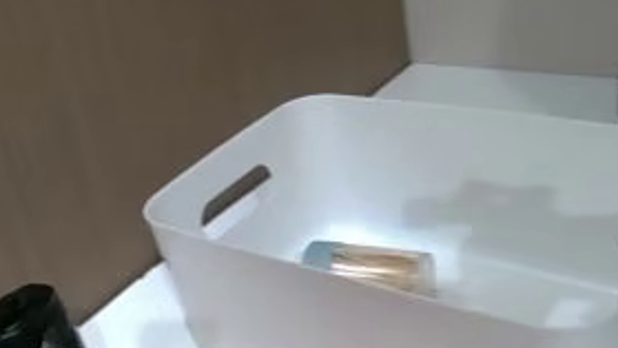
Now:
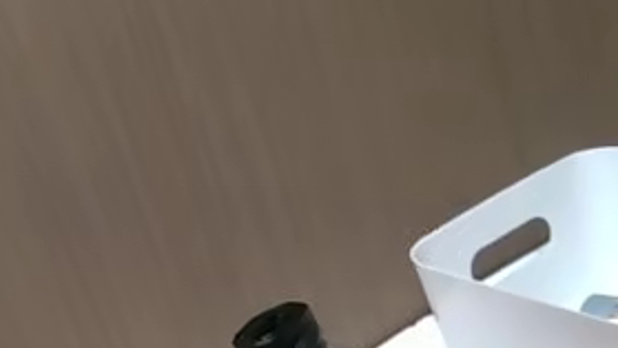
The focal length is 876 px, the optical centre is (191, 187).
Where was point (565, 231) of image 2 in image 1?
[285, 177]
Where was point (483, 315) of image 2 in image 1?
[218, 271]
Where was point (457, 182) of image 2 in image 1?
[179, 131]
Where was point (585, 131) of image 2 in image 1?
[292, 75]
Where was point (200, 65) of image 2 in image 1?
out of view
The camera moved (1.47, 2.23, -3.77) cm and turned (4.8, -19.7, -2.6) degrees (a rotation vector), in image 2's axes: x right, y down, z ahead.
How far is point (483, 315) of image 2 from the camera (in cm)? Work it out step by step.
Match in image 1: (218, 271)
Lens distortion: small
Without the rotation = (218, 271) rotated by (-4.8, 19.7, 2.6) degrees = (532, 364)
Shift in x = 532 - 483 = 49 px
Pixels from centre = 532 - 191 = 341 px
Depth = (focal length · move right - pixels from centre · move ahead) / shift = (876 · 1.47 - 341 · (-3.77)) / 49 = (1287.72 - (-1285.57)) / 49 = 2573.29 / 49 = 52.5 cm
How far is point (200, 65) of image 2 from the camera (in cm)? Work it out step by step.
Match in image 1: out of view, so can't triangulate
Depth by eye ≈ 60.3 cm
